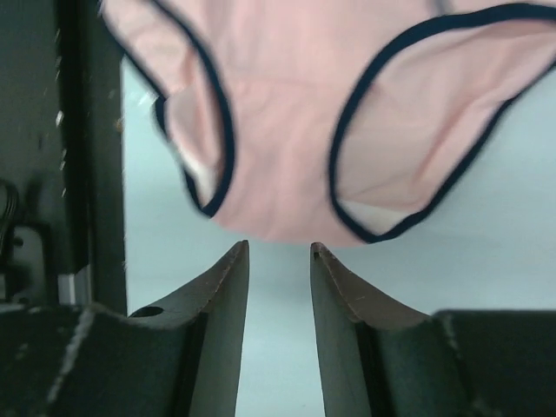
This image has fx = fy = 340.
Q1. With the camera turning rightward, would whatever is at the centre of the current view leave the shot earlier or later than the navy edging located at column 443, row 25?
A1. Earlier.

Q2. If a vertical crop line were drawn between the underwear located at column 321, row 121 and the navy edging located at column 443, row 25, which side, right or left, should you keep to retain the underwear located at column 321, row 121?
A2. Left.

